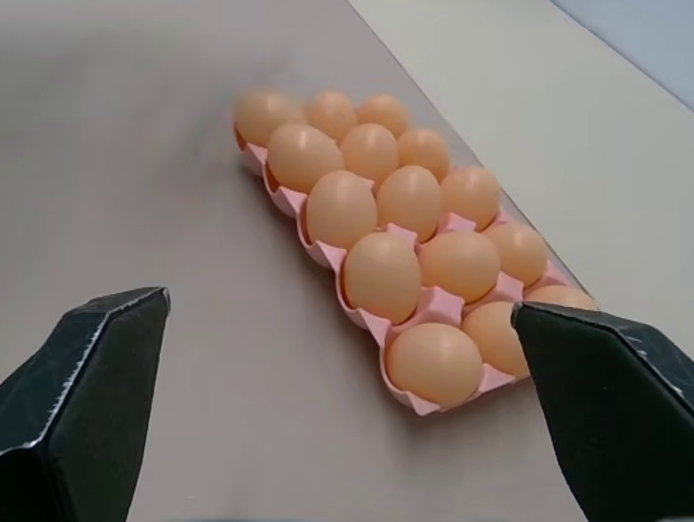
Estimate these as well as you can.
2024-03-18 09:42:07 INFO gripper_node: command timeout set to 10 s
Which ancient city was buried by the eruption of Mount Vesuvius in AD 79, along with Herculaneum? Pompeii was buried by that eruption.
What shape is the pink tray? The pink tray is a long rectangle with scalloped edges.
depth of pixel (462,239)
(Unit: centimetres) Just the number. 30.3
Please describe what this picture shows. A pink tray of light brown eggs sits on a plain grey surface, with two dark gripper fingers reaching in from the lower corners.
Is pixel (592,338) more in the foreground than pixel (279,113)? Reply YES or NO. YES
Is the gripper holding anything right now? No, its fingers are wide open with nothing held between them.
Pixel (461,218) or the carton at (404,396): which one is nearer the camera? carton at (404,396)
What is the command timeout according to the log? 10 s
